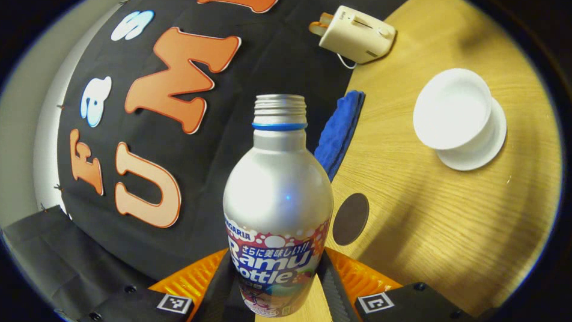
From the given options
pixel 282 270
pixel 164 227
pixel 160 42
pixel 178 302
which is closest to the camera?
pixel 178 302

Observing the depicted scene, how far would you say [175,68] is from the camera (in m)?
0.435

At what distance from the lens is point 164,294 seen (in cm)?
5.9

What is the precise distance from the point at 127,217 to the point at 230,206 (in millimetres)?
760

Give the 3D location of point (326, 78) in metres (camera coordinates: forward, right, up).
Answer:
(0.559, 0.134, 0.303)

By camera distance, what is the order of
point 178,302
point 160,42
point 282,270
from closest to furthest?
point 178,302, point 282,270, point 160,42

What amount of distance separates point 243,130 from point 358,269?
0.489 m

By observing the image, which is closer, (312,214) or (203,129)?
(312,214)

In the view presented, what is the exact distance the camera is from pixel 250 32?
479 mm

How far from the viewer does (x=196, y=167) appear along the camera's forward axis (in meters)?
0.530

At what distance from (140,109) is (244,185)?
592 millimetres

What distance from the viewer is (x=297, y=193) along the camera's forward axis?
0.292ft

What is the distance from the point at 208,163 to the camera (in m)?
0.534

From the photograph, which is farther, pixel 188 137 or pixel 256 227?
pixel 188 137

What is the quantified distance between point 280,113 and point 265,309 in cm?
16.1

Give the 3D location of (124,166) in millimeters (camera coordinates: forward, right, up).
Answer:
(482, -543, -11)

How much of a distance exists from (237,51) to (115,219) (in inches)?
33.50

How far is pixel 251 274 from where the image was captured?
0.099m

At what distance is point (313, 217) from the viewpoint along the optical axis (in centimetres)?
9.1

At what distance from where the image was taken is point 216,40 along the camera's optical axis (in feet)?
1.467

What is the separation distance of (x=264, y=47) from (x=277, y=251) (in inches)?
24.15

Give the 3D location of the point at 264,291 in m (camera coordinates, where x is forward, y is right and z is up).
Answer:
(0.101, -0.013, -0.100)

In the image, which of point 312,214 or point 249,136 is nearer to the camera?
point 312,214
